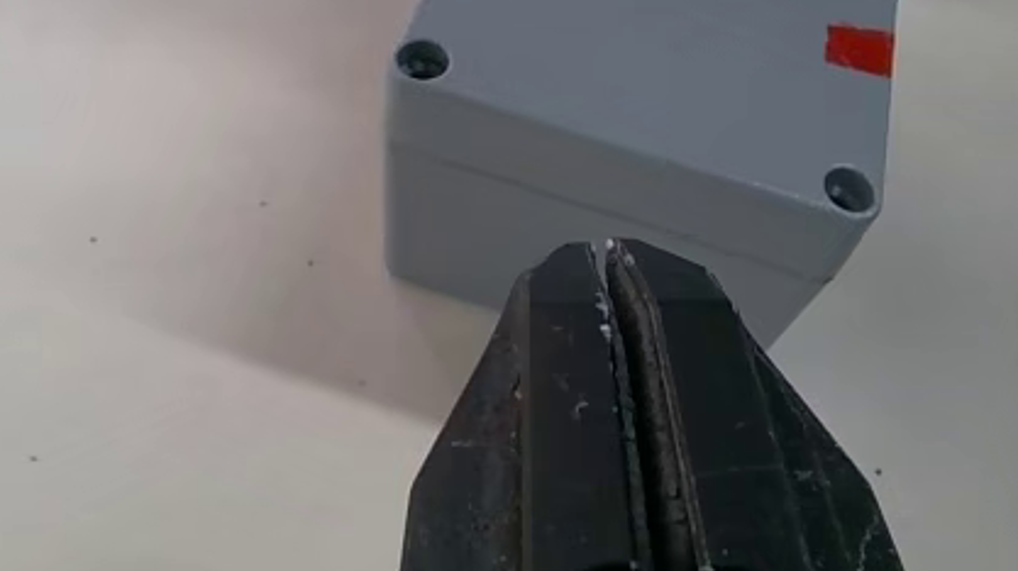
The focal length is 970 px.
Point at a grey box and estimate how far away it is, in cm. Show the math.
Position in the image: (643, 52)
Endpoints: (407, 37), (887, 93)
Span in pixels = √((887 - 407)² + (93 - 37)²) = 483 px
Physical span ≈ 7.3 cm
Depth = focal length × physical span / span in pixels = 970 × 7.3 / 483 = 14.7 cm
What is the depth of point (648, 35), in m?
0.14
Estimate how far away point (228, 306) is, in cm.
17.4
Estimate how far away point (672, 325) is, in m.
0.07
